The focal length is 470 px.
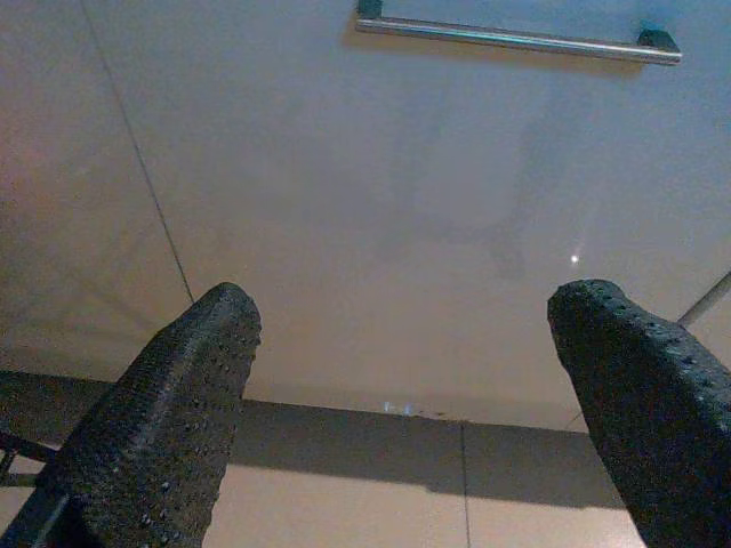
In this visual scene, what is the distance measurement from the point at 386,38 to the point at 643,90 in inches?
7.10

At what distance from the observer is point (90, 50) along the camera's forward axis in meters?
0.331

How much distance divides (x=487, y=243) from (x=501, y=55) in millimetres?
185

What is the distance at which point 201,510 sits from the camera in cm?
7.2

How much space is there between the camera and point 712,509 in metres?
0.058

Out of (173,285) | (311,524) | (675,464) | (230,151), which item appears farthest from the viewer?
(311,524)

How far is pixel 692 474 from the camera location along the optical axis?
0.196 ft

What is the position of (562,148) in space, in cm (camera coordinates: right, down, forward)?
(15.1, -9.6, 35.6)

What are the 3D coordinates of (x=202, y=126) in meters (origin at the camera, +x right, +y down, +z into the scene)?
(-0.134, -0.119, 0.372)

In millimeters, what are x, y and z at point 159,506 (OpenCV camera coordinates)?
(-28, 31, 62)

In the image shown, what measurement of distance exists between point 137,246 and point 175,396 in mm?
490

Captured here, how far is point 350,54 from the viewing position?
31.1cm

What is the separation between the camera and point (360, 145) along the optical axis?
0.369 metres

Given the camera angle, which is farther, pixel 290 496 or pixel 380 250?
pixel 290 496

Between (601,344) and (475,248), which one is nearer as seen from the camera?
(601,344)

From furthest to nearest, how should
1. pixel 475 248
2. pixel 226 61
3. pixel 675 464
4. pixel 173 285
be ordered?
1. pixel 173 285
2. pixel 475 248
3. pixel 226 61
4. pixel 675 464

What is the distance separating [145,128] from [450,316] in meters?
0.365

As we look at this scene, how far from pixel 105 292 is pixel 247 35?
40.8 cm

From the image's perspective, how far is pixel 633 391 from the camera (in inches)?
2.85

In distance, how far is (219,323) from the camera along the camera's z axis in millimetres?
83

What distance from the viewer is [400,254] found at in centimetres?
46.5

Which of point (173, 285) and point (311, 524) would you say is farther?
point (311, 524)

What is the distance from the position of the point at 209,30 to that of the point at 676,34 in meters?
0.302
